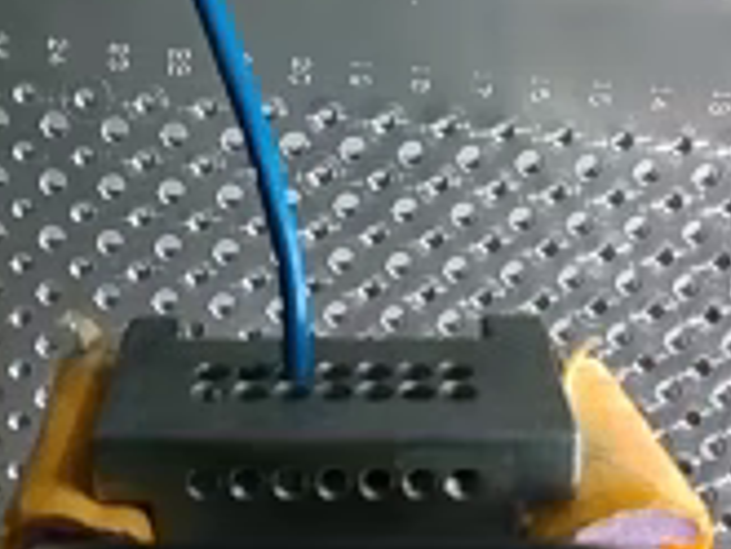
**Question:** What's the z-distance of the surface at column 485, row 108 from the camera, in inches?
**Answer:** 17.4 inches

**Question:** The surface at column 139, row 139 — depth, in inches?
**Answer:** 17.3 inches

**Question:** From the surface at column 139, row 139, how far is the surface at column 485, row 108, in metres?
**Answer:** 0.116 metres

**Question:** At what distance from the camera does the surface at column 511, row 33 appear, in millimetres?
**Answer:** 434 millimetres

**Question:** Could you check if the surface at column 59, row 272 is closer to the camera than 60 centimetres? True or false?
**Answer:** true

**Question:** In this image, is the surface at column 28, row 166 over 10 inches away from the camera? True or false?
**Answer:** true

